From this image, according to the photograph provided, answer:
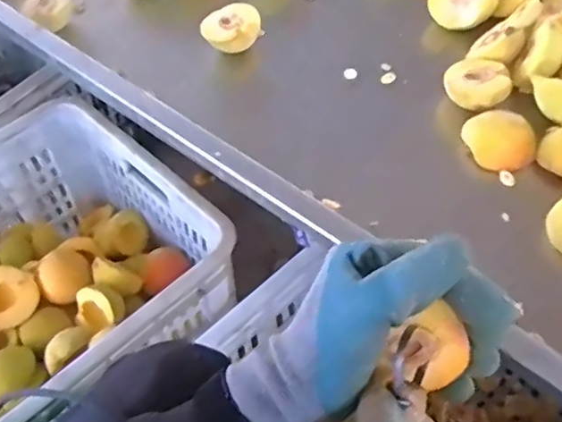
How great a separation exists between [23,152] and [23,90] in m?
0.098

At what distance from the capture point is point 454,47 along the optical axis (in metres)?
0.644

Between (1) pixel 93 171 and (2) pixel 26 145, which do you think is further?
(1) pixel 93 171

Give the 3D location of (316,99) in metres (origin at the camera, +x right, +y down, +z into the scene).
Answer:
(0.035, -0.108, 0.592)

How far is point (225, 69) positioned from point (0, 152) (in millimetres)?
341

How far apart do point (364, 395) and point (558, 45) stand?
0.391 m

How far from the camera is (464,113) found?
0.577 metres

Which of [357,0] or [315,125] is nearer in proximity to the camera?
[315,125]

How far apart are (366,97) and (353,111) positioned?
24mm

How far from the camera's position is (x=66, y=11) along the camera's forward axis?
669 millimetres

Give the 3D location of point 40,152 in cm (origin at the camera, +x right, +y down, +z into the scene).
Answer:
(-33.0, -8.0, 83.1)

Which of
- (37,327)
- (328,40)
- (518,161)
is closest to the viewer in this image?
(518,161)

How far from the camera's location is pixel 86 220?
3.097 feet

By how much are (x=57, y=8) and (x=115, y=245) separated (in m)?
0.312

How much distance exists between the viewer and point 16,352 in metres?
0.695

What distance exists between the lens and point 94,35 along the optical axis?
0.726 m

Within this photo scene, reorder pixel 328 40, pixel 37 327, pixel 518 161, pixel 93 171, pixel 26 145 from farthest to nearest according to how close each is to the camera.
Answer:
1. pixel 93 171
2. pixel 26 145
3. pixel 37 327
4. pixel 328 40
5. pixel 518 161

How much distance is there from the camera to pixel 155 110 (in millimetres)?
540

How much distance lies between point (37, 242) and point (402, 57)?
0.523m

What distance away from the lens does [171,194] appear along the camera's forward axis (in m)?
0.712

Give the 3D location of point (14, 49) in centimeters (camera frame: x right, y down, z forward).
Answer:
(-54.3, -32.9, 122.5)

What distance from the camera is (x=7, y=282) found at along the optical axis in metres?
0.721

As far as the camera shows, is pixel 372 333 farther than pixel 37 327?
No
